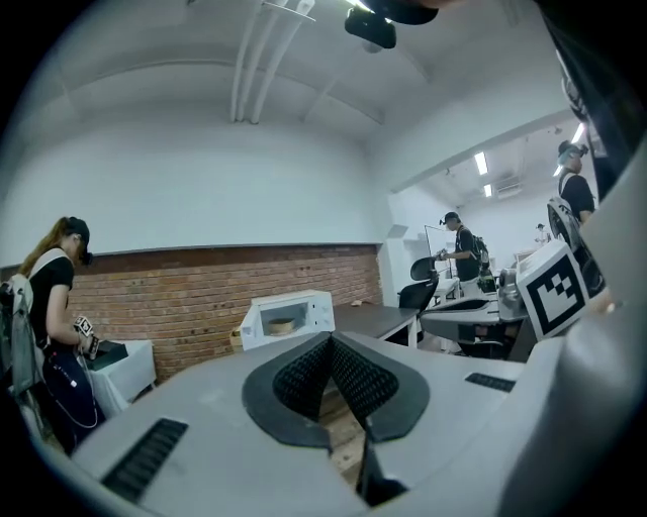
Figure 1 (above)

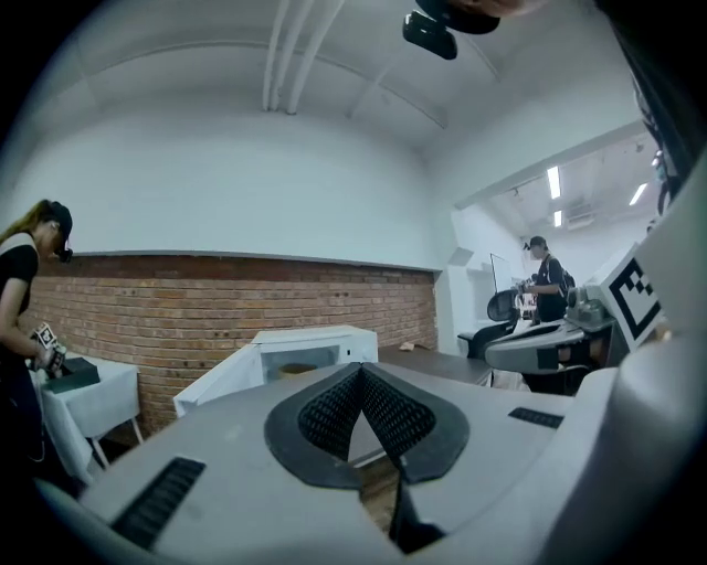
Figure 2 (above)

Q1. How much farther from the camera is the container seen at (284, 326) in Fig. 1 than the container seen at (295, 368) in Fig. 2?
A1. 21.8 cm

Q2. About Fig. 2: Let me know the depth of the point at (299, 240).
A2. 95.8 cm

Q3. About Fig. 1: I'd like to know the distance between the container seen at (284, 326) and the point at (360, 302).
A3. 86.2 cm

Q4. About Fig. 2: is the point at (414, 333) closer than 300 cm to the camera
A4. yes

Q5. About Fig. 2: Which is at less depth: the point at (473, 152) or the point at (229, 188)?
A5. the point at (229, 188)

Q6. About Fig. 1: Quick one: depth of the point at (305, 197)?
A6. 140.9 cm

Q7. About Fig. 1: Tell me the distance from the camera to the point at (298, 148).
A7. 144.6 cm

